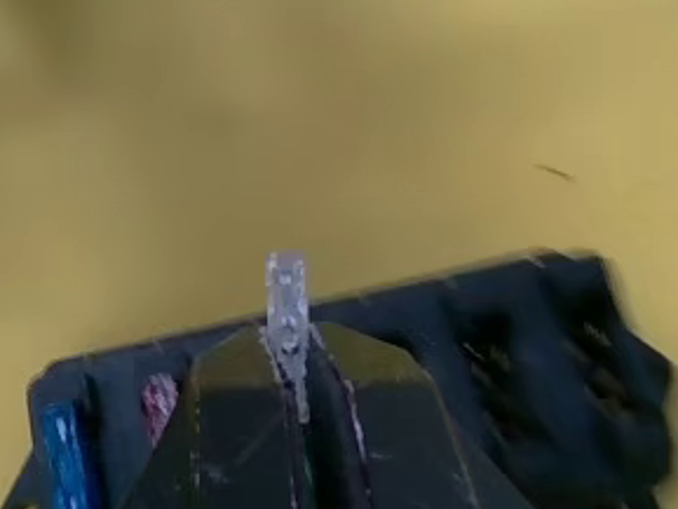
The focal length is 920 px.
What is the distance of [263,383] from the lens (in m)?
0.077

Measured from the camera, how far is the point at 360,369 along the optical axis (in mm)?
81

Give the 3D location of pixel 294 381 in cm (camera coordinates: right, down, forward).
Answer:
(-0.4, 1.1, 8.3)

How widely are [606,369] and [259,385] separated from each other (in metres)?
0.083

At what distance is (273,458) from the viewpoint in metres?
0.068

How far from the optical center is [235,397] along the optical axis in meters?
0.075

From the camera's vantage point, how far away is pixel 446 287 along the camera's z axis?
0.146 m

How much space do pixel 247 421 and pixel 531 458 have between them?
76mm

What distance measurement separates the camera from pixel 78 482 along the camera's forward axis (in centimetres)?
12.7

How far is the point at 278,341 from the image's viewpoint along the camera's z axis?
0.292 ft

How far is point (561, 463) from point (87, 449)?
6.8 centimetres

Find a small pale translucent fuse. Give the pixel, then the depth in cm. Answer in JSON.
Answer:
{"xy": [285, 296], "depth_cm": 9.8}

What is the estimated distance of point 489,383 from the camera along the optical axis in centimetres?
14.3

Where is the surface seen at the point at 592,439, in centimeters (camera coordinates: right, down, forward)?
(3.6, 2.7, 13.9)
